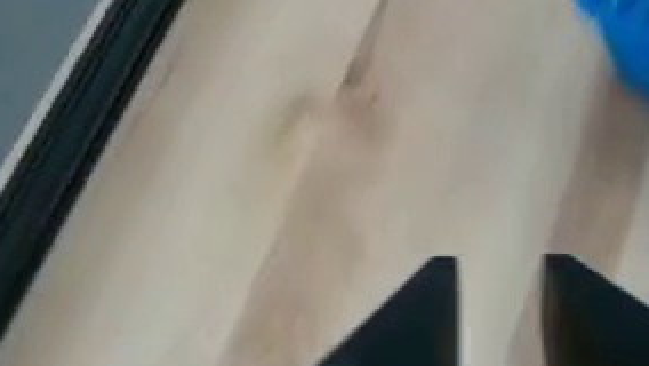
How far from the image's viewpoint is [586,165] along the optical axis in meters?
0.27

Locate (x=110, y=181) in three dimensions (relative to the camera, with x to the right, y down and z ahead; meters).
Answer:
(-0.091, -0.001, 0.338)

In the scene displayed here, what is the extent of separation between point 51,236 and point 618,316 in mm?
294

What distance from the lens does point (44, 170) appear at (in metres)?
0.33

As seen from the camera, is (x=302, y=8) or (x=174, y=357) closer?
(x=174, y=357)

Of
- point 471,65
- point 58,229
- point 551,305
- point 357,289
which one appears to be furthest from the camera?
point 58,229

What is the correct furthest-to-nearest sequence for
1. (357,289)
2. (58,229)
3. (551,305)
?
1. (58,229)
2. (357,289)
3. (551,305)

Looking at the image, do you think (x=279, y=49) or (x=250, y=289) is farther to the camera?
(x=279, y=49)

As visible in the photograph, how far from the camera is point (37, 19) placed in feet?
5.29

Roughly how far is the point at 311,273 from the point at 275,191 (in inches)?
1.58

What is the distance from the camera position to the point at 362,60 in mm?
324

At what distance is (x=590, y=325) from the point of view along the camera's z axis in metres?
0.08

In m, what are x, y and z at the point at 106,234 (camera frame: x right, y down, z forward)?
(-0.090, 0.021, 0.329)

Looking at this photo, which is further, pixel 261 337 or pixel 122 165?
pixel 122 165

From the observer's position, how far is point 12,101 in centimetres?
154.2

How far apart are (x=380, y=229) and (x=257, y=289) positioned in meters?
0.05

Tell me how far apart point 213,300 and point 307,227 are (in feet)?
0.15

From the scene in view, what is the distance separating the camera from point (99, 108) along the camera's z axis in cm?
34.5

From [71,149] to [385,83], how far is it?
13.8 cm

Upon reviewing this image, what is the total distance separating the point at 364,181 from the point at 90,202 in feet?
0.40

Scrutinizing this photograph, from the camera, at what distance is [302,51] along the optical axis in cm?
33.6

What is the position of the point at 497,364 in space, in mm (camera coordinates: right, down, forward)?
(61, 64, 257)

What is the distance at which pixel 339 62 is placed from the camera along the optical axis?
1.073 ft
